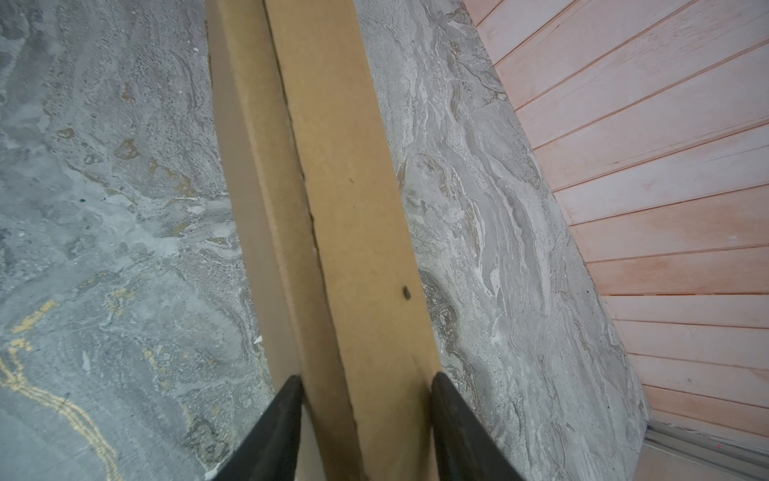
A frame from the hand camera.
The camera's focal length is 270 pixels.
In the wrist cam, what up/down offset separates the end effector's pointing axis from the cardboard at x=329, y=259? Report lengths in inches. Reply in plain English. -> Just 2 in up.
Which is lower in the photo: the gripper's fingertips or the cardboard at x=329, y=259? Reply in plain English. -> In the photo, the gripper's fingertips appear lower than the cardboard at x=329, y=259.
